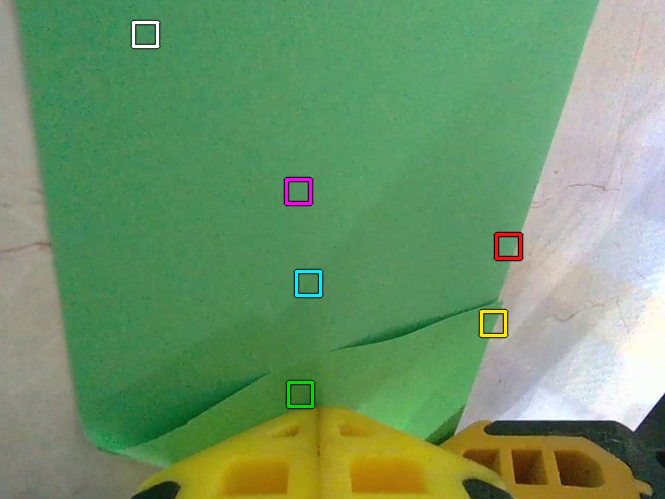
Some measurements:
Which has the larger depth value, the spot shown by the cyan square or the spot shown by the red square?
spot shown by the red square
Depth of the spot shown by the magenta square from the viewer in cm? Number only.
6.7
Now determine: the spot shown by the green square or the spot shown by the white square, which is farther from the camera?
spot shown by the green square
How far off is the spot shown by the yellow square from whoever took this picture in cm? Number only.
12.6
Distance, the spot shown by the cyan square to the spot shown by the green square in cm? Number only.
2.4
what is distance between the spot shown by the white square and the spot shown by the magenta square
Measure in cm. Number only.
2.8
